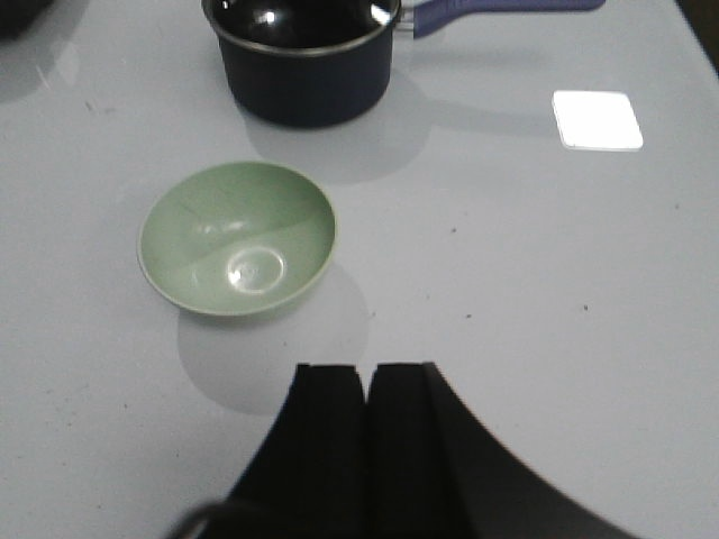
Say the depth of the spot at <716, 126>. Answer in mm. 528
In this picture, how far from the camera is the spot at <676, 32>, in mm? 614
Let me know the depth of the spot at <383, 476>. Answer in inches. 3.3
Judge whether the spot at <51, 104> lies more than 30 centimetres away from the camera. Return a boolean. true
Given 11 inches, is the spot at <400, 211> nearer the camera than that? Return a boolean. false
